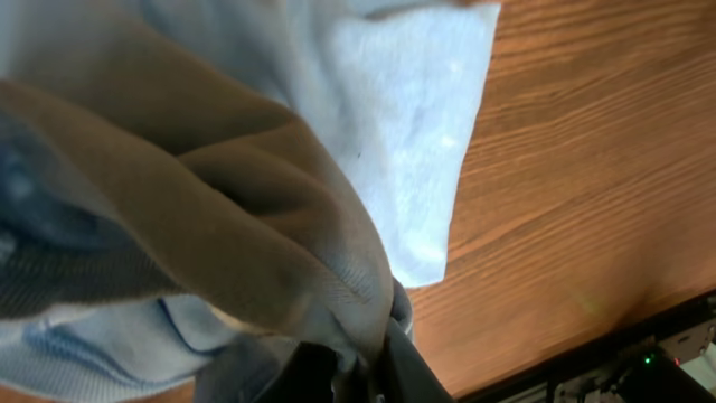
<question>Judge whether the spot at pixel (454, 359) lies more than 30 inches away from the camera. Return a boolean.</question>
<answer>False</answer>
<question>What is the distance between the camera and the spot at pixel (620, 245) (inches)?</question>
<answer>13 inches</answer>
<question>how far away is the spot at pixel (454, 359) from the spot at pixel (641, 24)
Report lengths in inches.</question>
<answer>12 inches</answer>
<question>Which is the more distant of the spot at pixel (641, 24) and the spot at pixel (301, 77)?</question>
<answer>The spot at pixel (641, 24)</answer>
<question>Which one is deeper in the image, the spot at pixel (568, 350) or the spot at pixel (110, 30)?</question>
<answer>The spot at pixel (568, 350)</answer>
